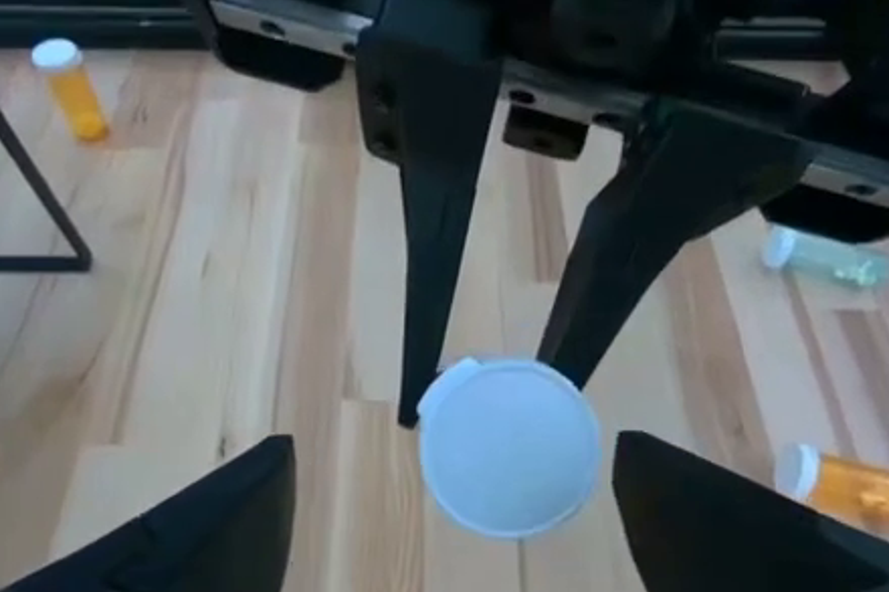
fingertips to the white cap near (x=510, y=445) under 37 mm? Yes
